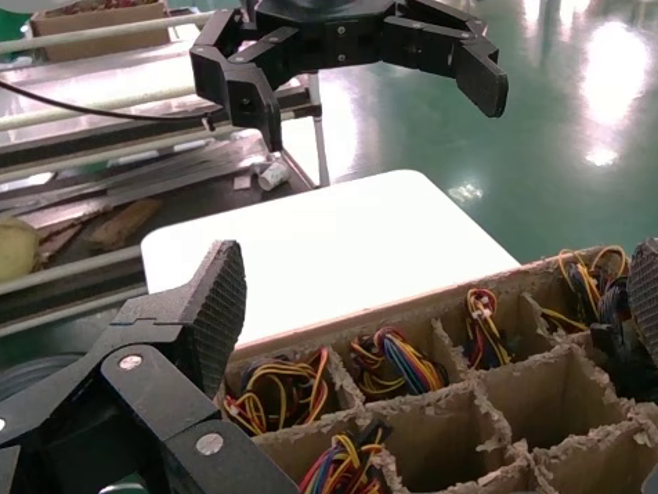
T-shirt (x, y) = not in the image
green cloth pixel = not found
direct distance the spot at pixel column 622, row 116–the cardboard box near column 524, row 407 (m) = 3.19
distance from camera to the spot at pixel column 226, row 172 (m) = 1.98
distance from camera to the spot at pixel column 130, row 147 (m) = 1.40
